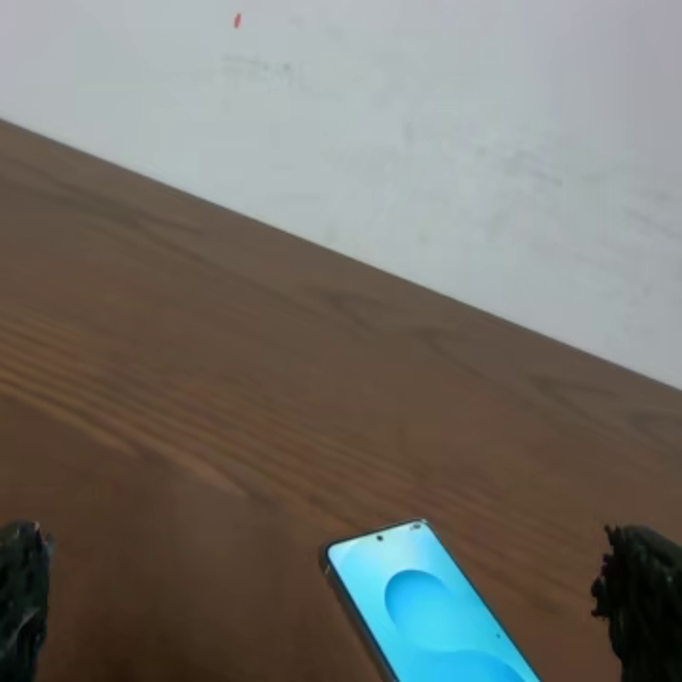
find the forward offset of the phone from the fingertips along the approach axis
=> 11.9cm
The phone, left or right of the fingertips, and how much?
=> right by 5.0cm
